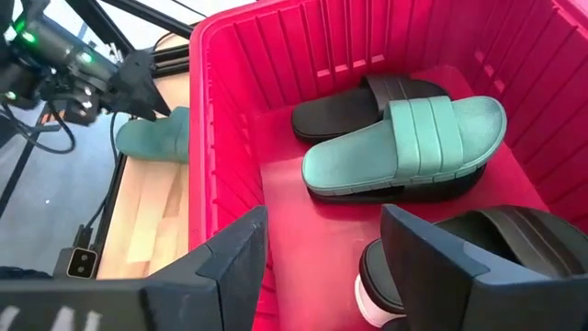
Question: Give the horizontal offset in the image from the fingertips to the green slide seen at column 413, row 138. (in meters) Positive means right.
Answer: 0.12

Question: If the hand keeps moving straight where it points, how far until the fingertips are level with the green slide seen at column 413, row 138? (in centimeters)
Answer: 24

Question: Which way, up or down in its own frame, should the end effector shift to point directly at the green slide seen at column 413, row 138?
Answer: down

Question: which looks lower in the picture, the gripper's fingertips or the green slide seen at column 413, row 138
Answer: the gripper's fingertips

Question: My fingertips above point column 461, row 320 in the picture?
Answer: yes

